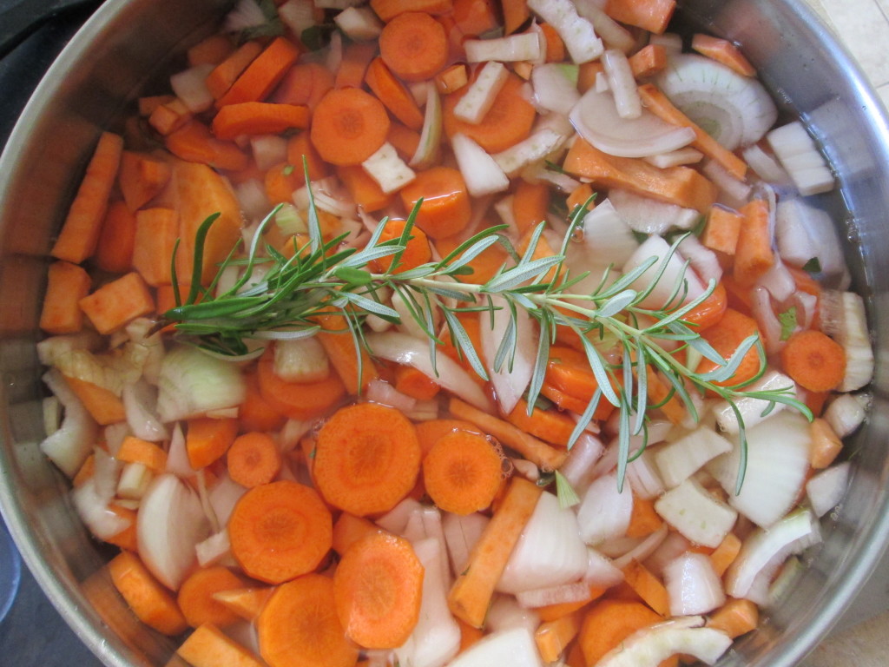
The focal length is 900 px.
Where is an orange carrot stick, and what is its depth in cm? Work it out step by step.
Pixel: (492, 553)
Edge pixels: (460, 617), (528, 482)
Apparent size = √((528 − 460)² + (617 − 482)²) = 151 px
True size ≈ 4.0 cm
Depth = focal length × true size ÷ apparent size = 900 × 4.0 ÷ 151 = 23.8 cm
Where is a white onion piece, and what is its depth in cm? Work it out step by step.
Pixel: (424, 365)
Edge pixels: (368, 333), (490, 402)
Apparent size = √((490 − 368)² + (402 − 333)²) = 140 px
True size ≈ 3.8 cm
Depth = focal length × true size ÷ apparent size = 900 × 3.8 ÷ 140 = 24.4 cm
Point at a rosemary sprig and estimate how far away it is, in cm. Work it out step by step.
Pixel: (510, 290)
Edge pixels: (194, 267), (804, 406)
Apparent size = √((804 − 194)² + (406 − 267)²) = 626 px
True size ≈ 14.7 cm
Depth = focal length × true size ÷ apparent size = 900 × 14.7 ÷ 626 = 21.1 cm
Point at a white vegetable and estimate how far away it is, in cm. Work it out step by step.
Pixel: (718, 99)
Edge pixels: (667, 68), (768, 128)
Apparent size = √((768 − 667)² + (128 − 68)²) = 117 px
True size ≈ 3.4 cm
Depth = focal length × true size ÷ apparent size = 900 × 3.4 ÷ 117 = 26.2 cm
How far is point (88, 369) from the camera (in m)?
0.237
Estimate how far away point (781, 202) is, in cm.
25.9
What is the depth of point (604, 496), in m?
0.245
